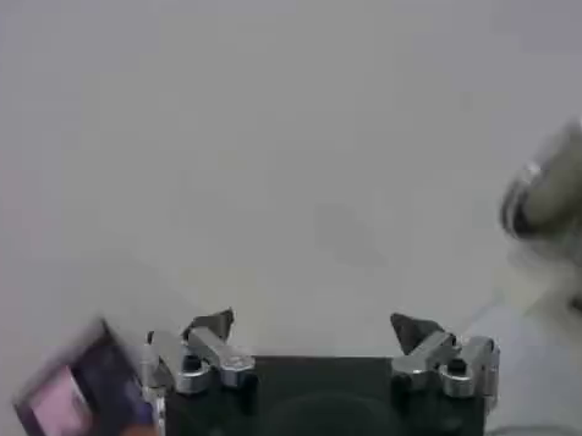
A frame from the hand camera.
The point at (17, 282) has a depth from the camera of 76 centimeters.
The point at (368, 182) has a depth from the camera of 64 centimeters.
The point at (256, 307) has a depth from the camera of 71 centimeters.
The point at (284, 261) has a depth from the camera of 69 centimeters.
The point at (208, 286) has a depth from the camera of 71 centimeters.
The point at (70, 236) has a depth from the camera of 73 centimeters.
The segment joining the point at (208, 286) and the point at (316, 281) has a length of 19 centimeters.
